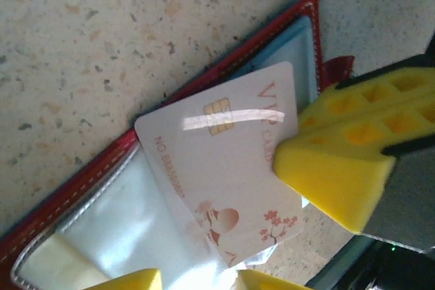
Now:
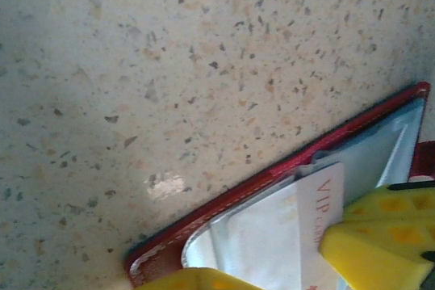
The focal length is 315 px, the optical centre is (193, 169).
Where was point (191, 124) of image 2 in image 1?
out of view
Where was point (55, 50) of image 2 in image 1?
out of view
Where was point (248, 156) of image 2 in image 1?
[106, 81]
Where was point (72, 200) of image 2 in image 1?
out of view
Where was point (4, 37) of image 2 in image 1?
out of view
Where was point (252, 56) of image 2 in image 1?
out of view
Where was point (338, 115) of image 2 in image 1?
[222, 30]
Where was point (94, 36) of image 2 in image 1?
out of view
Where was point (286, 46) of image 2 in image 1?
out of view
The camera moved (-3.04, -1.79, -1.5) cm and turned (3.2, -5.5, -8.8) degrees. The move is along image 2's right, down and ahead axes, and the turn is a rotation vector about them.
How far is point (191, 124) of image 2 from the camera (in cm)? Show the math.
Same point in image 1: out of view, so can't triangulate
Depth by eye ≈ 8.8 cm
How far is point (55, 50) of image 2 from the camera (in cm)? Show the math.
Same point in image 1: out of view, so can't triangulate
Depth by eye ≈ 6.2 cm
